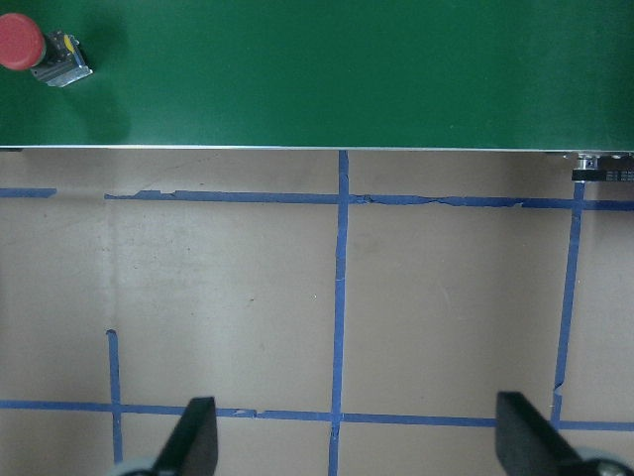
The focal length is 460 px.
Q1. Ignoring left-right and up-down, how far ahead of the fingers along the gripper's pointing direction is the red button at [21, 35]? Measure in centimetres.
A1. The red button at [21, 35] is 20.3 cm ahead.

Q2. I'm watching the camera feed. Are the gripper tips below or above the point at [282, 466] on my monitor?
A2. In the image, the gripper tips are above the point at [282, 466].

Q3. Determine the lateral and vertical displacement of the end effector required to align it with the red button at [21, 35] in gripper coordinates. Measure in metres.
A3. Move 0.235 m left and 0.188 m up.

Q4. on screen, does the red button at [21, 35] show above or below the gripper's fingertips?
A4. In the image, the red button at [21, 35] is above the gripper's fingertips.

